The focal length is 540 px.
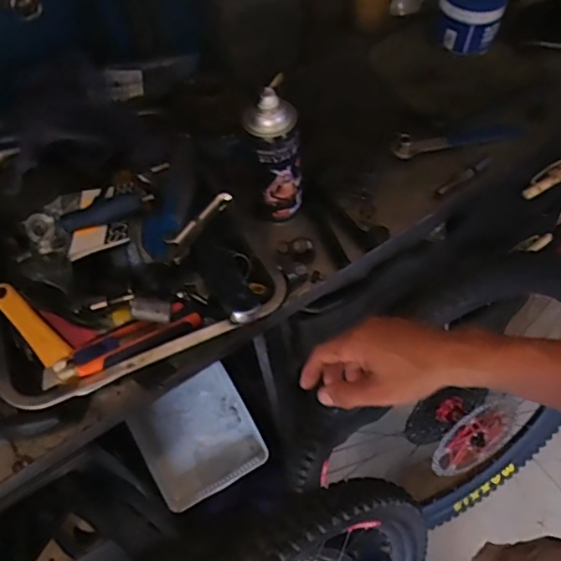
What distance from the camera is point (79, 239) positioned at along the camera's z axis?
0.539m

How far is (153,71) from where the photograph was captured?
750mm

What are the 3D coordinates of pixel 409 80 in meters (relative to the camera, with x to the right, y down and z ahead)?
(0.198, -0.308, 0.840)

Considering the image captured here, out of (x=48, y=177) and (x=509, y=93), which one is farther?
(x=509, y=93)

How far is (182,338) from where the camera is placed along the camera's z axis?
1.750 feet

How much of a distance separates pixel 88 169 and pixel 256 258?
0.220m

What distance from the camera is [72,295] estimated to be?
575mm

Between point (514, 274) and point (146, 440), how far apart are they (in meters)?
0.863

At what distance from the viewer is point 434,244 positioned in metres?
0.772

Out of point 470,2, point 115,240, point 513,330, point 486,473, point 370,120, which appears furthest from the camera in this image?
point 486,473

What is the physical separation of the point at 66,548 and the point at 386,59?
85.8cm

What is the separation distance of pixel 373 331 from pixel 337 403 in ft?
0.250

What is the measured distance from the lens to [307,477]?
880 millimetres

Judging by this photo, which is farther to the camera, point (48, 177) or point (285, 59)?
point (285, 59)

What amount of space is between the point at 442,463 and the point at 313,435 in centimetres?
32.2

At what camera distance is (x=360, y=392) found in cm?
48.5

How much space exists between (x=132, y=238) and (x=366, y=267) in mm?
297

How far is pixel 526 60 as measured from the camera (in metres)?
0.857

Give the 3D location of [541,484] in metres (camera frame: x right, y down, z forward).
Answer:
(0.620, 0.485, 1.294)

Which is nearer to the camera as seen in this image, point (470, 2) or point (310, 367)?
point (310, 367)

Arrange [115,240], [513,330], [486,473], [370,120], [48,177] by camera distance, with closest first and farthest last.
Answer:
[115,240] → [48,177] → [370,120] → [513,330] → [486,473]

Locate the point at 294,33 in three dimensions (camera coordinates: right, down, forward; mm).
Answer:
(20, -358, 790)

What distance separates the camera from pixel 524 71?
848 millimetres
